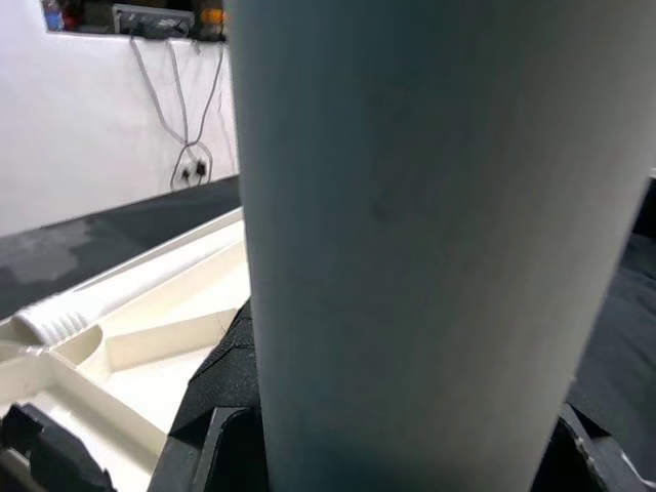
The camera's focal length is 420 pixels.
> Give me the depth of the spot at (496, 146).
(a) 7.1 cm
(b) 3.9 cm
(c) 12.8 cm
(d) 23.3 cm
b
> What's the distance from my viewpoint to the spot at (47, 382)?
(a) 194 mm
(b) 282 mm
b
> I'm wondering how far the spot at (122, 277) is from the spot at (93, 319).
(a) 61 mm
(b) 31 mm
a
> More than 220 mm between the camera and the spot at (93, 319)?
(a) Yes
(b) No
a
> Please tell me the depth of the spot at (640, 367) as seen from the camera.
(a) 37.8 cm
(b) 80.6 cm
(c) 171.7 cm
a
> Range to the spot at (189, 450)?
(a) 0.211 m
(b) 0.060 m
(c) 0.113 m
b
